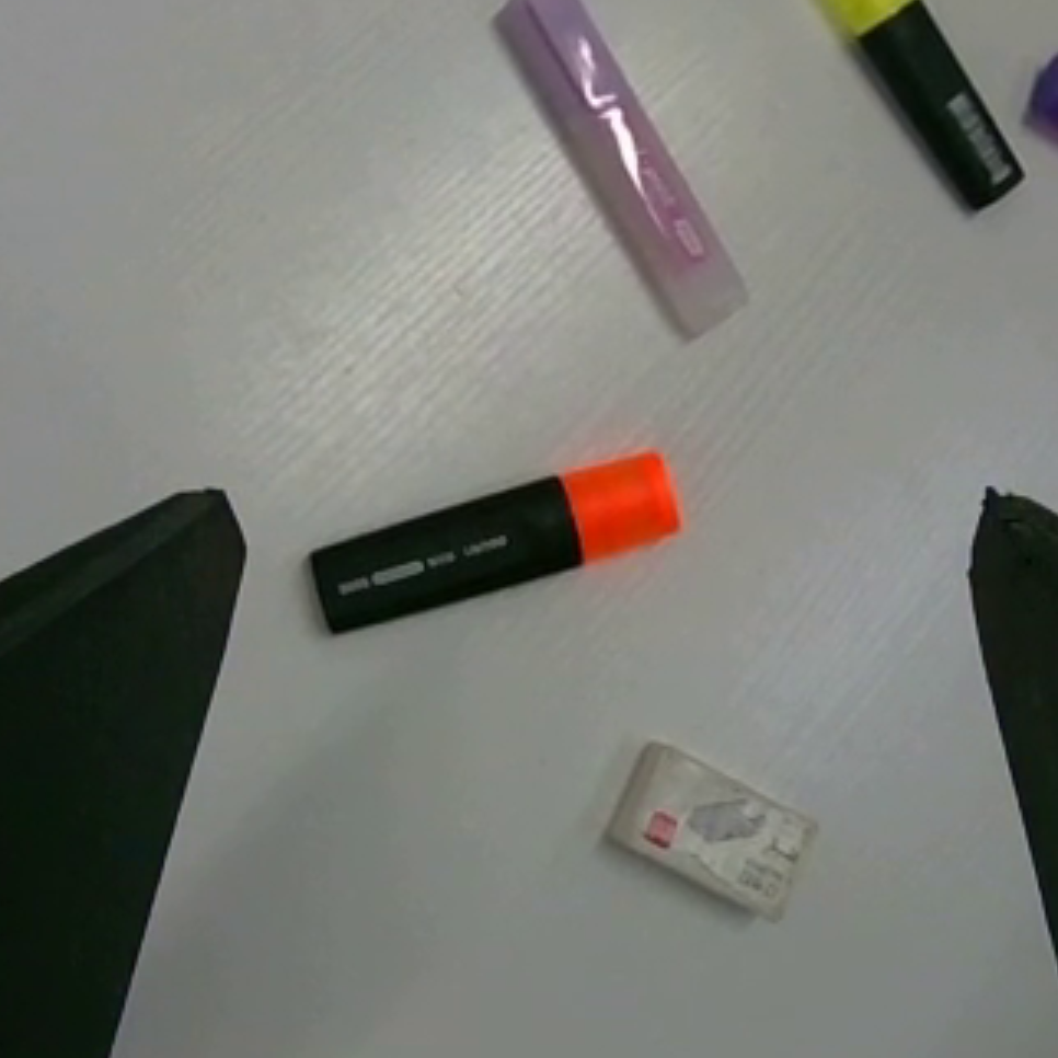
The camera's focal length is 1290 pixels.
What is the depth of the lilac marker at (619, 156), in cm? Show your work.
Physical size ≈ 2.5 cm
Opposite edges: (586, 176), (657, 135)
Size in pixels = √((657 − 586)² + (176 − 135)²) = 82 px
Depth = focal length × physical size / size in pixels = 1290 × 2.5 / 82 = 39.3 cm
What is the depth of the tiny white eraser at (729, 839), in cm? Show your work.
Physical size ≈ 5.6 cm
Opposite edges: (628, 787), (795, 873)
Size in pixels = √((795 − 628)² + (873 − 787)²) = 188 px
Depth = focal length × physical size / size in pixels = 1290 × 5.6 / 188 = 38.4 cm
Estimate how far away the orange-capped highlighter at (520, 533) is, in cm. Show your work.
Physical size ≈ 10.4 cm
Opposite edges: (316, 592), (673, 490)
Size in pixels = √((673 − 316)² + (592 − 490)²) = 371 px
Depth = focal length × physical size / size in pixels = 1290 × 10.4 / 371 = 36.2 cm
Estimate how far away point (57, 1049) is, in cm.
10.6
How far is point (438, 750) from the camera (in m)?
0.36
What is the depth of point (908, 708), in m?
0.41
